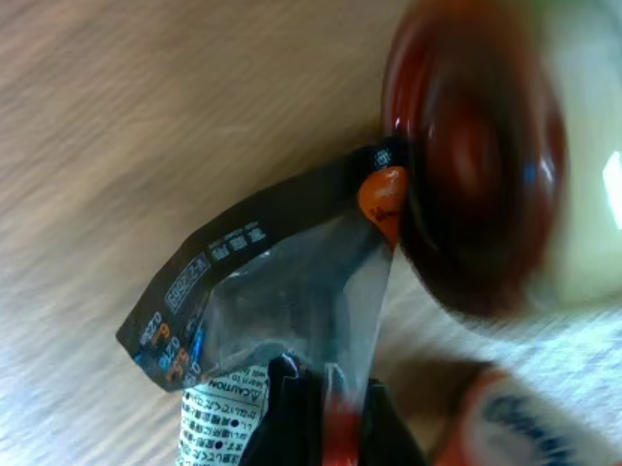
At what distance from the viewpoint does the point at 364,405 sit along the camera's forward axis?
0.078 meters

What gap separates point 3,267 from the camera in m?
0.110

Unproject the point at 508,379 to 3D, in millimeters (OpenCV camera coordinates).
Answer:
(55, 41, 132)

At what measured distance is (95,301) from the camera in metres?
0.114

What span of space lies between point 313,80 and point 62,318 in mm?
81

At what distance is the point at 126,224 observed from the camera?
11.4 cm

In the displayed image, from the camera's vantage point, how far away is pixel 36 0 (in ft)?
0.353

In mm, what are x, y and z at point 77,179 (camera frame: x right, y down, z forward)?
(-52, -12, 111)

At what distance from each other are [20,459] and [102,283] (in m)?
0.043

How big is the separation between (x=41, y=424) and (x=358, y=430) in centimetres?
8.0

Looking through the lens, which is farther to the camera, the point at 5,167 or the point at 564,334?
the point at 564,334

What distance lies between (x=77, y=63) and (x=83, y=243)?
40 mm

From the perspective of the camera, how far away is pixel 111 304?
114 mm

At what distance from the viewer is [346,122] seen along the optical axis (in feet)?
0.395

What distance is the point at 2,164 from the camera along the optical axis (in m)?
0.109

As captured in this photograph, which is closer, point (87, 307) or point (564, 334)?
point (87, 307)

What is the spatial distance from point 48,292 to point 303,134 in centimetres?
6.9

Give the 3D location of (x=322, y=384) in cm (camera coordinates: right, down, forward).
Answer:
(0.2, 2.4, 7.6)

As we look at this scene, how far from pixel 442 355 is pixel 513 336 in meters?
0.021

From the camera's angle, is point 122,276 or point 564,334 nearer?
point 122,276

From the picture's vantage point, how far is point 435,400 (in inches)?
5.09
